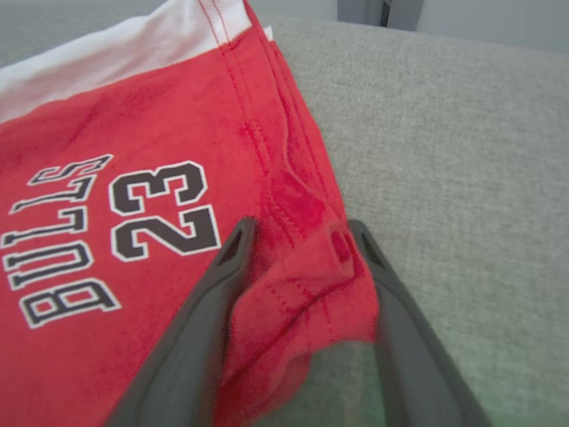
Prompt: Compare pixel (x=450, y=64) with pixel (x=515, y=293): which one is closer to the camera?
Response: Pixel (x=515, y=293)

Prompt: Report the point-to-point distance between pixel (x=323, y=48) and pixel (x=450, y=64).
Response: ~6.2 cm

Prompt: How far from the camera would you say pixel (x=323, y=48) is?
Response: ~14.3 cm

Prompt: Is pixel (x=473, y=344) nearer than 3 cm to the camera or not? Write 1 for yes and 0 for no.
Response: 0

Prompt: Which is the far one, pixel (x=559, y=76) or pixel (x=553, y=339)?
Response: Pixel (x=559, y=76)

Prompt: Given 5 cm, is pixel (x=518, y=299) nearer the camera than that? Write 1 for yes and 0 for no.
Response: 0

Prompt: I'd like to know the distance between pixel (x=553, y=339) and pixel (x=559, y=76).
Response: ~12.2 cm

Prompt: How far apart are pixel (x=515, y=293) and pixel (x=473, y=344) in real space, point to point?
Response: ~2.1 cm

